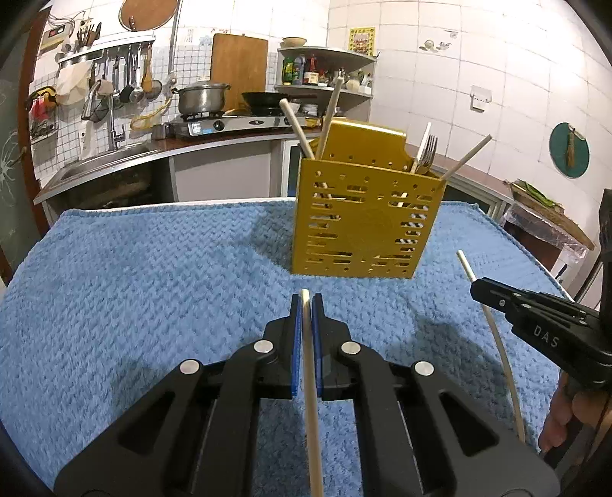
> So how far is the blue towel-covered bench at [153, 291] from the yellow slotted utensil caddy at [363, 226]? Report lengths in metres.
0.231
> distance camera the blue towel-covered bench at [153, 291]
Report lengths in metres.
0.210
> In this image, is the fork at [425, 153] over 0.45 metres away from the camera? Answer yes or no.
no
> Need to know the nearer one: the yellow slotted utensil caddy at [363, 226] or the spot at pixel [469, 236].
yellow slotted utensil caddy at [363, 226]
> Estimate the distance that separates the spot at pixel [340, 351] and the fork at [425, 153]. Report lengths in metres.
0.259
